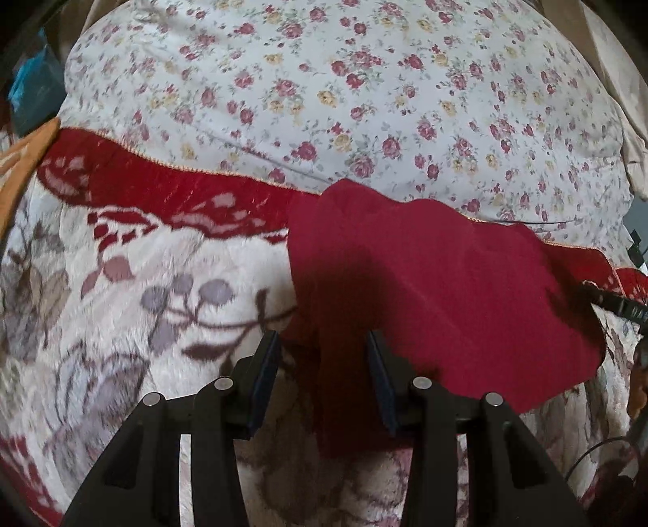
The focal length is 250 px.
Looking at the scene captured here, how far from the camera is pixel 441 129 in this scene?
0.277m

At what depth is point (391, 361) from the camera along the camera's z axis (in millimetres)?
90

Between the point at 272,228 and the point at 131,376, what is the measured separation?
0.184 m

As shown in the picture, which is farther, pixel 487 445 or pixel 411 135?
pixel 411 135

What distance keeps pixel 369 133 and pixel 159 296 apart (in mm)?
296

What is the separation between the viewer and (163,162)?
286 millimetres

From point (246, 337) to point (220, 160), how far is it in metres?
0.261

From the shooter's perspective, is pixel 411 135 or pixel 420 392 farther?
pixel 411 135

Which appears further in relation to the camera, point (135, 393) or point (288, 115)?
point (288, 115)

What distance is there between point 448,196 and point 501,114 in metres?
0.193

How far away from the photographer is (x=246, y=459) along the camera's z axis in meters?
0.102

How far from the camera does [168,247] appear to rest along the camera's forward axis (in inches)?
7.44

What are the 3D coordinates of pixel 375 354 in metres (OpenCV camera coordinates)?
(0.021, 0.034, 0.097)

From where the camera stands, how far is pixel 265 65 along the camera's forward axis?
0.249 m

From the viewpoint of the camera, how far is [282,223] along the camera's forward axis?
0.250m

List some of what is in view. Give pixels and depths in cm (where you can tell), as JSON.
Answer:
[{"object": "orange cloth", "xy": [24, 161]}, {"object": "small dark red garment", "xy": [438, 283]}, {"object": "cable", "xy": [603, 442]}, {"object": "plush blanket", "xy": [134, 324], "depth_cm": 13.8}]

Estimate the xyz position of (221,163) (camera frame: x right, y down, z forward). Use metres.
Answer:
(-0.142, -0.150, 0.302)

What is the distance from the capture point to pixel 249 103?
0.262m
